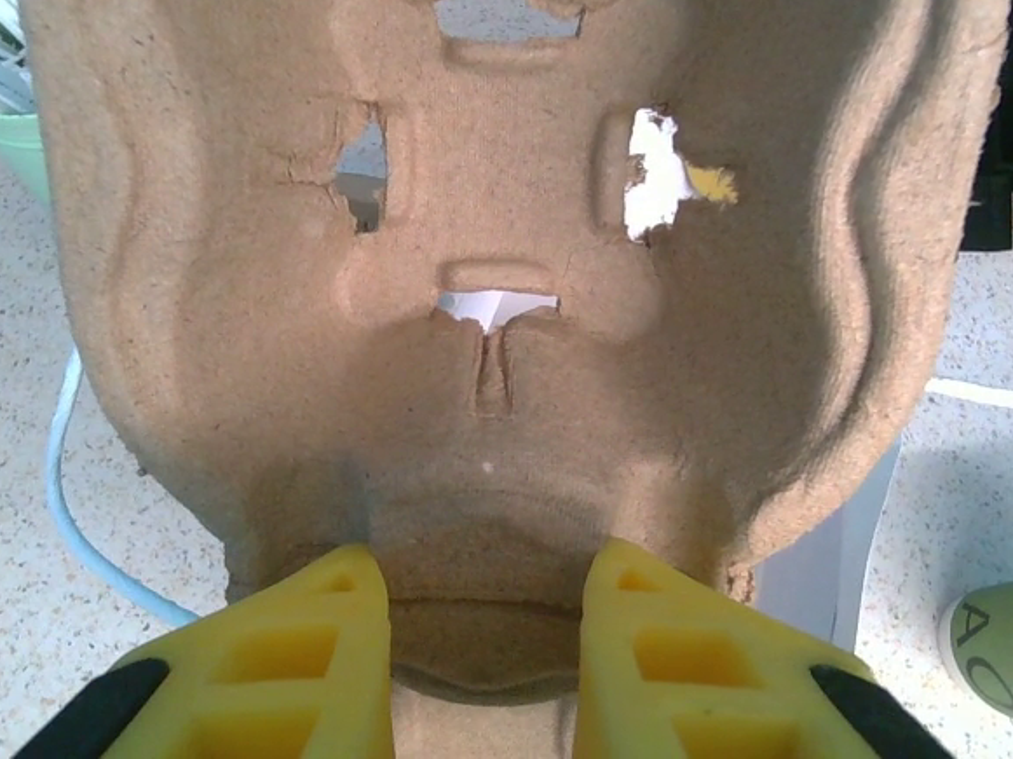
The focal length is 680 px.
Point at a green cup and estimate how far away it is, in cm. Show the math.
Location: (985, 635)
Endpoints: (985, 588), (985, 702)
Size in the image = 702 - 588 = 114 px
Physical size ~ 5.6 cm
Depth = focal length * physical size / size in the image = 680 * 5.6 / 114 = 33.4 cm
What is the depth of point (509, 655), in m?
0.087
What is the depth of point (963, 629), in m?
0.360
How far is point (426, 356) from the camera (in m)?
0.103
